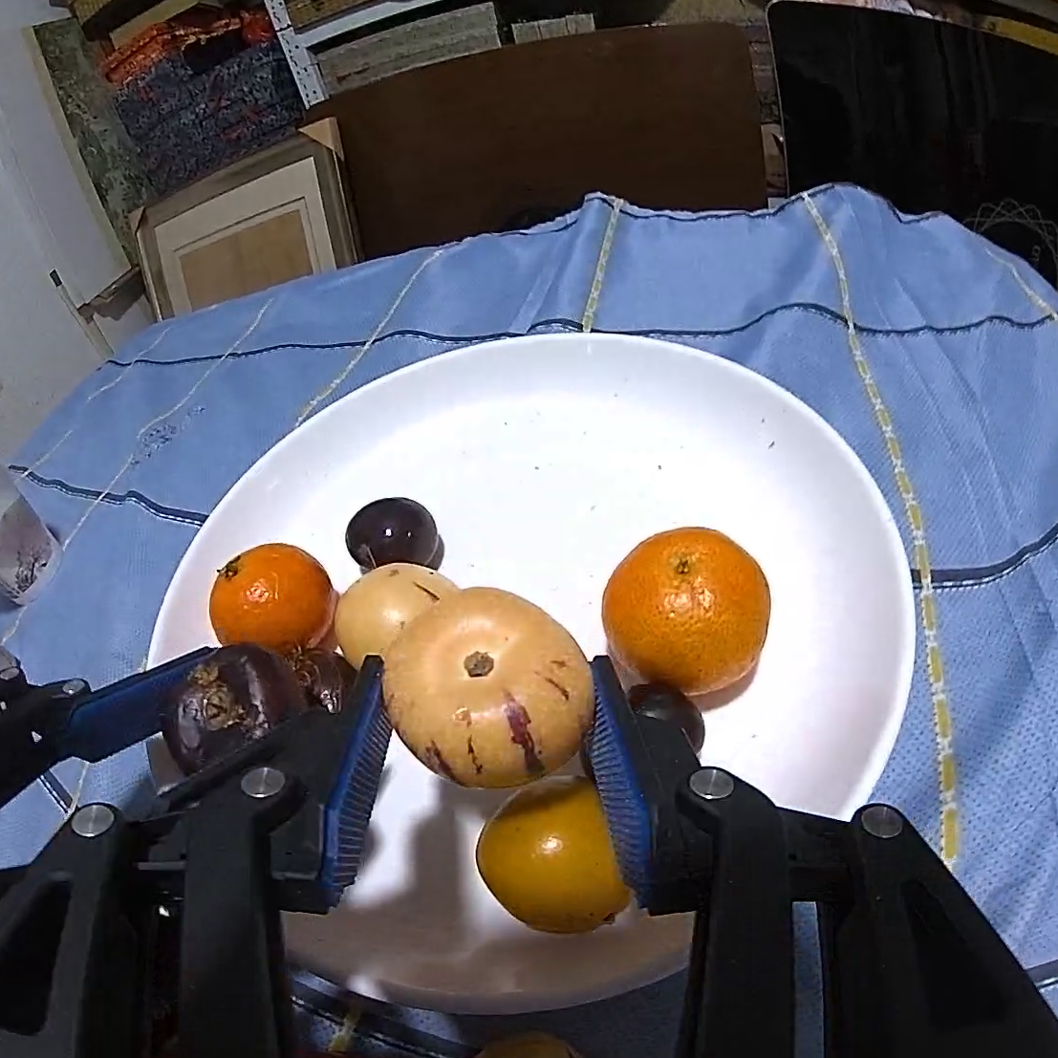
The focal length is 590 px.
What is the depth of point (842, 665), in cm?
14.2
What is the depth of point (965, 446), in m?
0.196
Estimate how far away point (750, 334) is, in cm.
27.6
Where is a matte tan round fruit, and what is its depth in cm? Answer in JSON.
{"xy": [487, 684], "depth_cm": 10.1}
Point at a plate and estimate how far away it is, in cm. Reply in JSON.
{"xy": [546, 452], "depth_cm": 24.9}
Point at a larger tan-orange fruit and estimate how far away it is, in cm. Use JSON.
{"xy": [689, 603], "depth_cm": 14.3}
